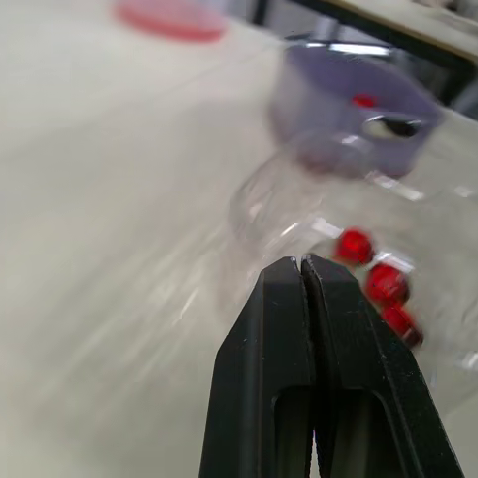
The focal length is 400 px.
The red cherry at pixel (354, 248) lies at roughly 11.3 in from the camera.
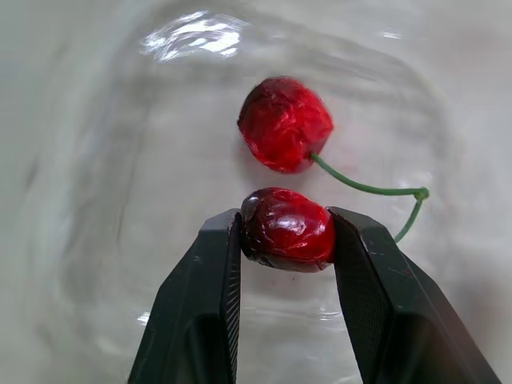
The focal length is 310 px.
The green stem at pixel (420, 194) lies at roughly 5.1 in from the camera.
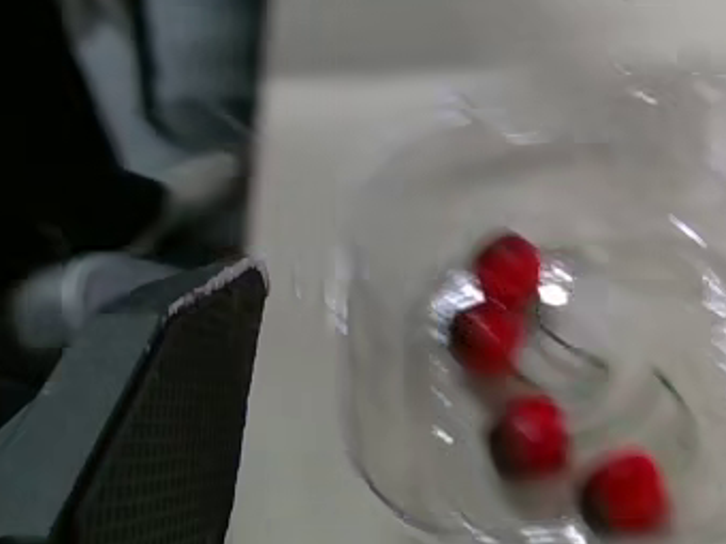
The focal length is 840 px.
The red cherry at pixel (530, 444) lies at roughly 11.9 in from the camera.
